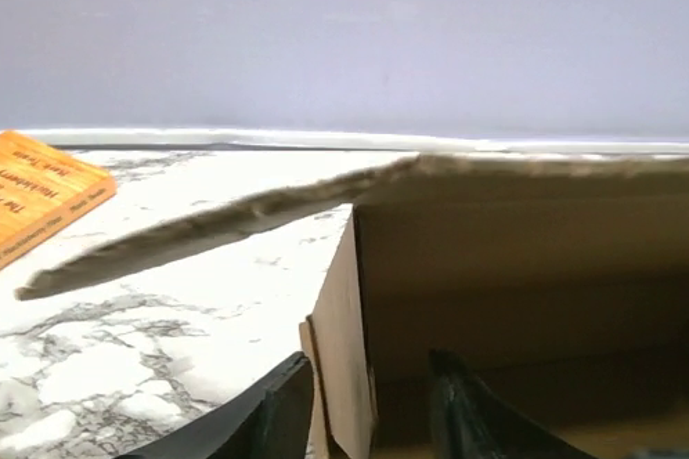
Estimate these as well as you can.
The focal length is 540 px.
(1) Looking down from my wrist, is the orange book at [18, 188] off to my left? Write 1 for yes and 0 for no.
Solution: 1
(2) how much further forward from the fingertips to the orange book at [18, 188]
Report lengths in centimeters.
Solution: 23.6 cm more.
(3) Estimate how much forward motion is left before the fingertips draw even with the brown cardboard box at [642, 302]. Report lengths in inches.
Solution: 4.5 in forward.
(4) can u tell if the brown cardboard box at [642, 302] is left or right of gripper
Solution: The answer is right.
